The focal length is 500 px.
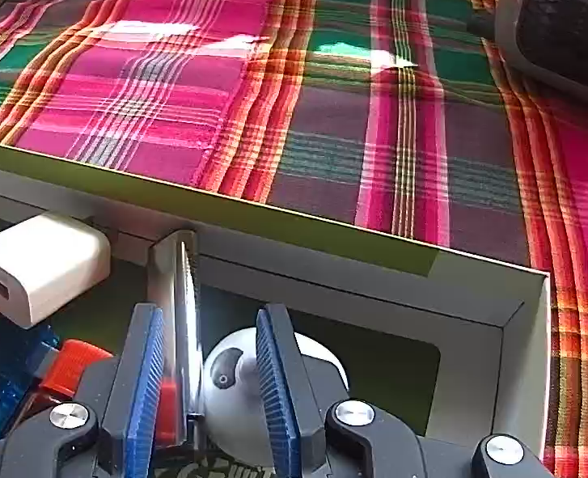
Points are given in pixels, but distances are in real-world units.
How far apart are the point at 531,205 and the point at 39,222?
0.671 ft

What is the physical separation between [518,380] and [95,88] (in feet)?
0.789

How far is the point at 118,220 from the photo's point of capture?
0.176 metres

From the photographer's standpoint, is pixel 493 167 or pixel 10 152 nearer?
pixel 10 152

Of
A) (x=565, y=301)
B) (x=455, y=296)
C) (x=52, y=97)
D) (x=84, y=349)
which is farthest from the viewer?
(x=52, y=97)

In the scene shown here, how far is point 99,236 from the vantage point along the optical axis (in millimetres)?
161

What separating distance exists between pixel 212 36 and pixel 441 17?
0.158m

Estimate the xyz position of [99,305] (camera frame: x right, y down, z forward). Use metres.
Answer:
(-0.069, 0.025, 0.167)

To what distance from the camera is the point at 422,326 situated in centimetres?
16.6

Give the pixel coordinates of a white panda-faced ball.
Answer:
[231, 404]

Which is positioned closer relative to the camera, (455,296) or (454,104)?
(455,296)

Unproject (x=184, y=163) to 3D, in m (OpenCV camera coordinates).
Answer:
(-0.048, -0.033, 0.213)

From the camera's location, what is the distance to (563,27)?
226 millimetres

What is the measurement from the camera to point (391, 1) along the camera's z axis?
1.040 feet

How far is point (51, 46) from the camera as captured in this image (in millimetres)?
264

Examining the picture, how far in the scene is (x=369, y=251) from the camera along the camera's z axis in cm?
15.4

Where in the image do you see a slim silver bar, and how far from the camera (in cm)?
(179,299), 15.3 cm

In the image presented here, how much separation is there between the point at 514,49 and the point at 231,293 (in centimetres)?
21.2

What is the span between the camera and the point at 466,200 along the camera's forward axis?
0.684ft
